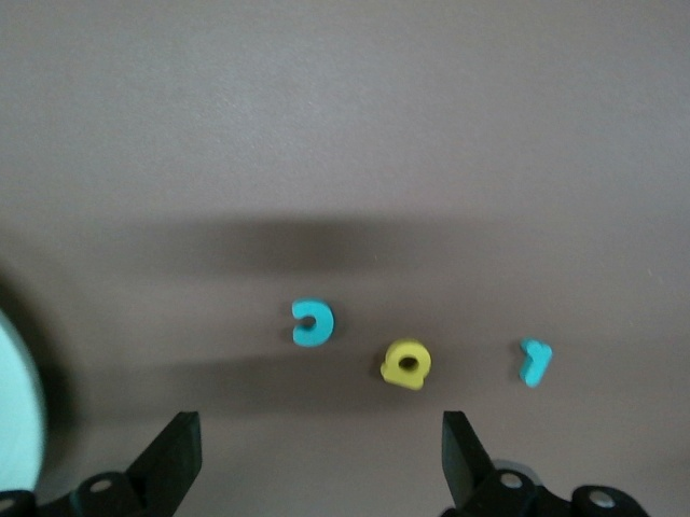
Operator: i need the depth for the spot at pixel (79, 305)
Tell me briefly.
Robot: Roughly 20.8 cm.
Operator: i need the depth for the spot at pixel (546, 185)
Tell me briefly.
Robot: Roughly 22.3 cm.
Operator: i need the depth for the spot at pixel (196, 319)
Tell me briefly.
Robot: Roughly 21.6 cm.
